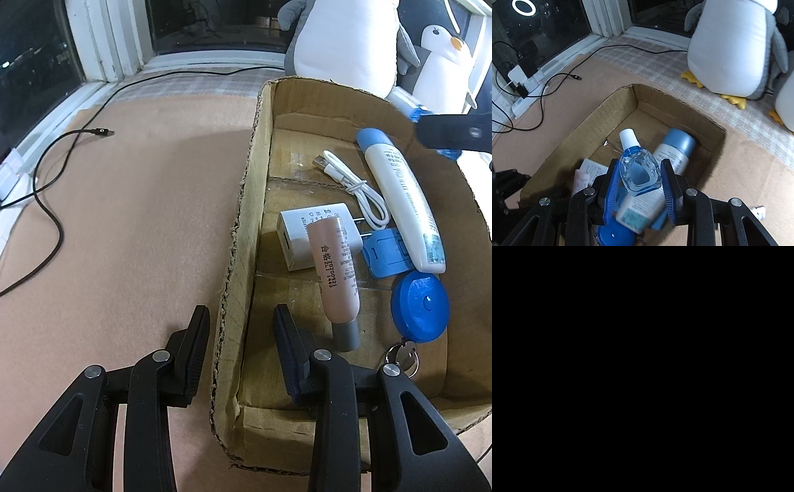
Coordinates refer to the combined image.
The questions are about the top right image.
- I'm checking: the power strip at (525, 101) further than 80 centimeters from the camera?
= No
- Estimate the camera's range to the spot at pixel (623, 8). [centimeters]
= 40.7
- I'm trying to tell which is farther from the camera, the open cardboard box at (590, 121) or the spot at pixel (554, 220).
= open cardboard box at (590, 121)
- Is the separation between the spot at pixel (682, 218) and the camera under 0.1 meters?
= Yes
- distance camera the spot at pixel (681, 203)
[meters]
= 0.069
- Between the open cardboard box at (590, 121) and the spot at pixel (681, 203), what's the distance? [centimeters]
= 17.4
